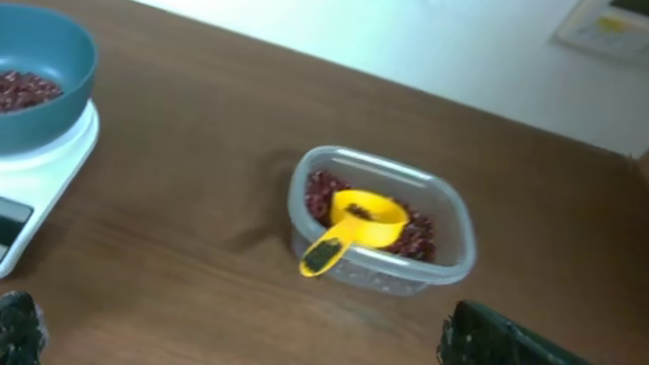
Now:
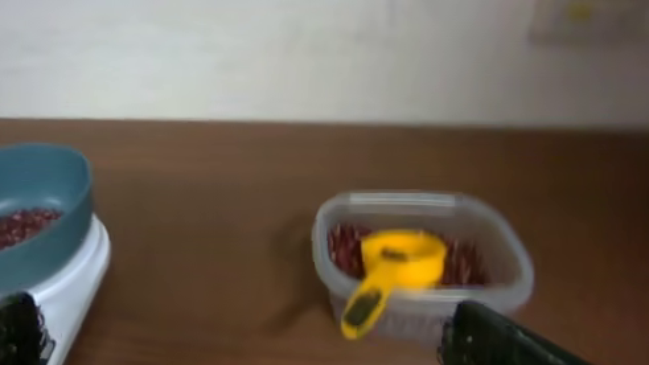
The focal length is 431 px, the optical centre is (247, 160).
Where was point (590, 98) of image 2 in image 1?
[580, 113]
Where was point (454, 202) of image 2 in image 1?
[426, 178]
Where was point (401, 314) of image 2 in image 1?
[351, 263]
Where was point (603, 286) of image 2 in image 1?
[523, 281]
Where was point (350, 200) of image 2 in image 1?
[337, 152]
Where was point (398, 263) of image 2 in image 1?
[362, 220]
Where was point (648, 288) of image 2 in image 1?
[557, 292]
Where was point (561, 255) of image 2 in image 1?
[499, 247]
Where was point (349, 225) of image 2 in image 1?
[328, 173]
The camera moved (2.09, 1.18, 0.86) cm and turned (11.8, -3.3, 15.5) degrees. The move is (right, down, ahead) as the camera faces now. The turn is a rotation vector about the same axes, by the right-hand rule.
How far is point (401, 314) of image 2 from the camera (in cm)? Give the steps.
Match in image 1: (351, 263)
Lens distortion: small
With the camera's turn undone = (351, 263) rotated by (-11.8, 3.3, -15.5) degrees = (424, 326)
Parallax in x = 424 - 401 = 23 px
Pixels from centre = 424 - 247 = 177 px
Depth = (focal length * move right - pixels from centre * move ahead) / parallax = (431 * 2.09 - 177 * 0.86) / 23 = (900.79 - 152.22) / 23 = 748.57 / 23 = 32.5 cm
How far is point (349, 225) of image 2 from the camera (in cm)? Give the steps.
Match in image 1: (328, 173)
Lens distortion: small
With the camera's turn undone = (328, 173) rotated by (-11.8, 3.3, -15.5) degrees = (369, 237)
Parallax in x = 369 - 349 = 20 px
Pixels from centre = 369 - 247 = 122 px
Depth = (focal length * move right - pixels from centre * move ahead) / parallax = (431 * 2.09 - 122 * 0.86) / 20 = (900.79 - 104.92) / 20 = 795.87 / 20 = 39.8 cm
